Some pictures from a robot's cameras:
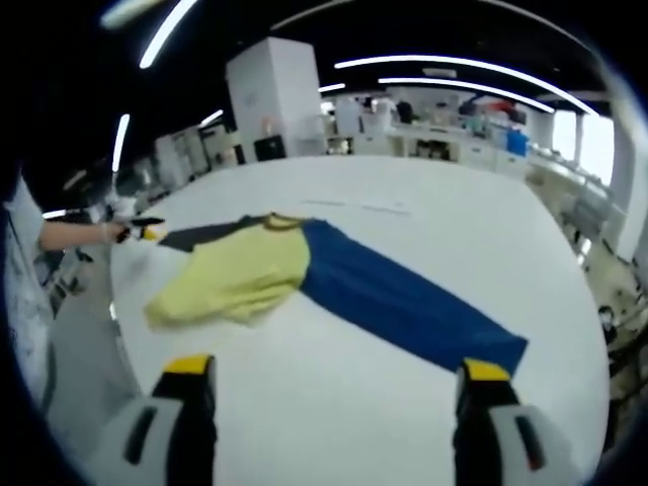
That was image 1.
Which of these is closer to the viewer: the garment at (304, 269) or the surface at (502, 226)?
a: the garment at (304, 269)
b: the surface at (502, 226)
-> a
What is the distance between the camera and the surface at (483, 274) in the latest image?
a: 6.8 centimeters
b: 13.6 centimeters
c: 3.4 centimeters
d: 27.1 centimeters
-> d
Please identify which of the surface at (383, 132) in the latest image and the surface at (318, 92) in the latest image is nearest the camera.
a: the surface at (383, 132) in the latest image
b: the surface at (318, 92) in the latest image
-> a
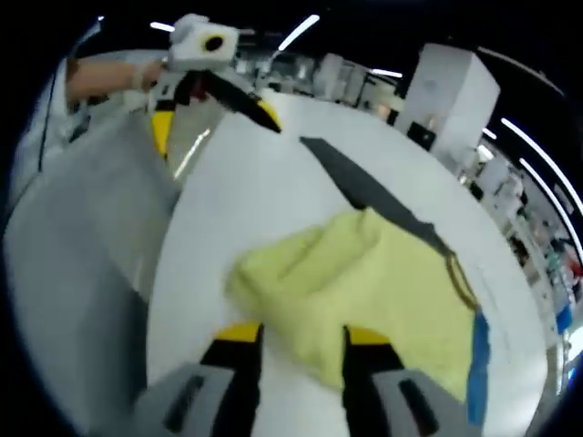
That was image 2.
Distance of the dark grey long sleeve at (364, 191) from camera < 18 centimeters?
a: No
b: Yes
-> a
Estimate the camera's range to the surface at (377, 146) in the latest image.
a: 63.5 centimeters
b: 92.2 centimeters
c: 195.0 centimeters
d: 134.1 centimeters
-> a
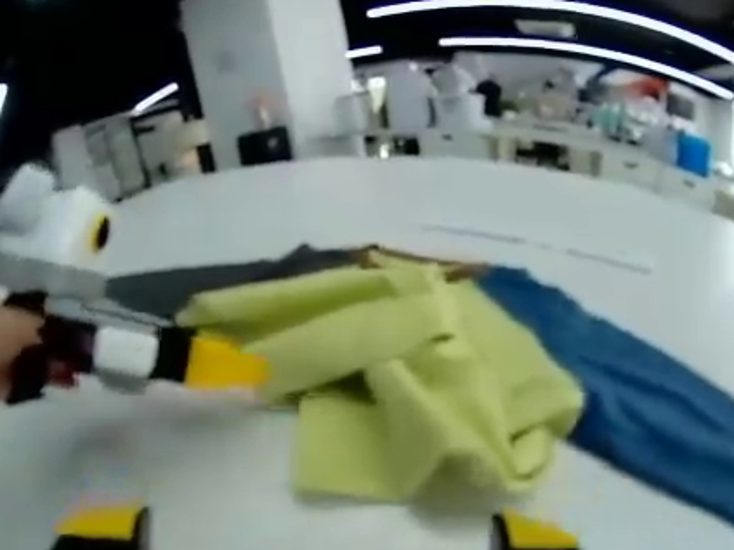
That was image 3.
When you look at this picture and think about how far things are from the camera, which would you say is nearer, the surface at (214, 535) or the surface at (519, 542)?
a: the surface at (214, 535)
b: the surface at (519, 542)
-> b
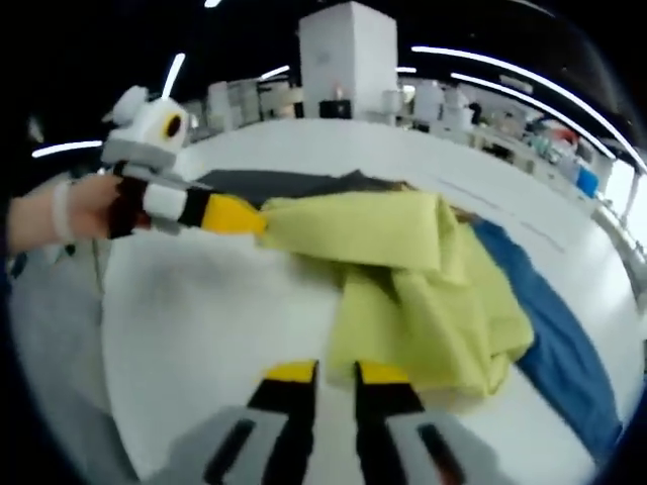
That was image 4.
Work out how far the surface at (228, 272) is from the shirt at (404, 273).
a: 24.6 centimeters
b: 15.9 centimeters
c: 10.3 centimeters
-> b
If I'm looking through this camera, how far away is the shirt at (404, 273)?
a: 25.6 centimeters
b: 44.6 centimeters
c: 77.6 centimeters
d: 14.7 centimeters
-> d
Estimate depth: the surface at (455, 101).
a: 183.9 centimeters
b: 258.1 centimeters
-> b
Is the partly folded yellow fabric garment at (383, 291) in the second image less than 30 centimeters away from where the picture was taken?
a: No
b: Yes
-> b
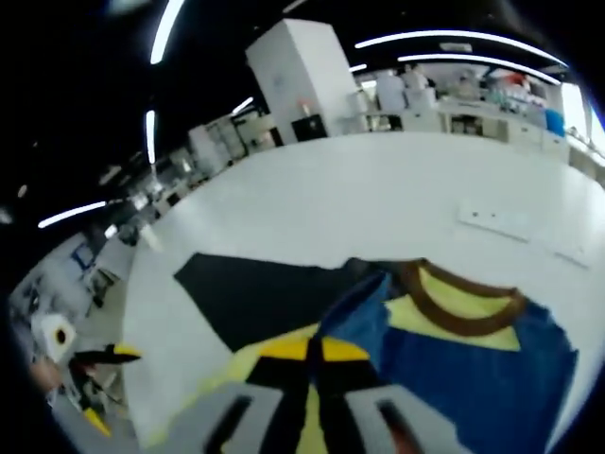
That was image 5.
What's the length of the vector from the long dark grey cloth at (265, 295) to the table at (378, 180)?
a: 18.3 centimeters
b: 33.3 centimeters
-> b
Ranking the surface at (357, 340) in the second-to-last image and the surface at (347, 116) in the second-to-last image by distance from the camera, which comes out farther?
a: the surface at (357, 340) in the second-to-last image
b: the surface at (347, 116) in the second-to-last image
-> b
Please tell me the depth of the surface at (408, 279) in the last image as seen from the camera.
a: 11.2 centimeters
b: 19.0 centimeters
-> b
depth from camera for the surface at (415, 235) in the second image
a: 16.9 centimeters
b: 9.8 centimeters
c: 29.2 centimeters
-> c
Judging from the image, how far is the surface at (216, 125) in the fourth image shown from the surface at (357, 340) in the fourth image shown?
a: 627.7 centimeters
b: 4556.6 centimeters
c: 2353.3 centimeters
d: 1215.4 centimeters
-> a
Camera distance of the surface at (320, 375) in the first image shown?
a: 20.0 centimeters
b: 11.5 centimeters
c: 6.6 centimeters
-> a
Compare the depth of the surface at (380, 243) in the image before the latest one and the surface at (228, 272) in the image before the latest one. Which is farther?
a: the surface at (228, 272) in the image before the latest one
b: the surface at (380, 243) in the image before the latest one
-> a
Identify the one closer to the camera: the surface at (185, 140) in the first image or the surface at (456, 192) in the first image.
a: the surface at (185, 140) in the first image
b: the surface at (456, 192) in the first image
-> b
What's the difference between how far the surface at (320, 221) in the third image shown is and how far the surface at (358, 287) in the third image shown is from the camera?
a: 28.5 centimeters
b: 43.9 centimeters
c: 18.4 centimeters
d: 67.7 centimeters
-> a
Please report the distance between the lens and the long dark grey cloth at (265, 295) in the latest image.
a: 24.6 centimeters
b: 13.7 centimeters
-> a
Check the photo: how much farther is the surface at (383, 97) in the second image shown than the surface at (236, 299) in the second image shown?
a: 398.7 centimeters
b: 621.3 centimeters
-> a
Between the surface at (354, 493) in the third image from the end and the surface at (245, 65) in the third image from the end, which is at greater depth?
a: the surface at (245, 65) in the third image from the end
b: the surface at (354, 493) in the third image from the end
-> a
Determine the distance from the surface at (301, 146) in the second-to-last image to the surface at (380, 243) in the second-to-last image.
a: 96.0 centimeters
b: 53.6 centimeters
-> b
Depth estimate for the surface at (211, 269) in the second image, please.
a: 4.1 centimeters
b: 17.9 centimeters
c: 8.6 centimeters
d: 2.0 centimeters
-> b
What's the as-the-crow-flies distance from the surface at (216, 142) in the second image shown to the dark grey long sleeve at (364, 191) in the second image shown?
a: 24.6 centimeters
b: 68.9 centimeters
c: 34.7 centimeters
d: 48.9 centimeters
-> c
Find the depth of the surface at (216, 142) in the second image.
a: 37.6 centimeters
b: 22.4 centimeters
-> a
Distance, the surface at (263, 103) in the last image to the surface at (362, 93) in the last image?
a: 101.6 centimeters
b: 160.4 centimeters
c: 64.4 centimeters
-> b
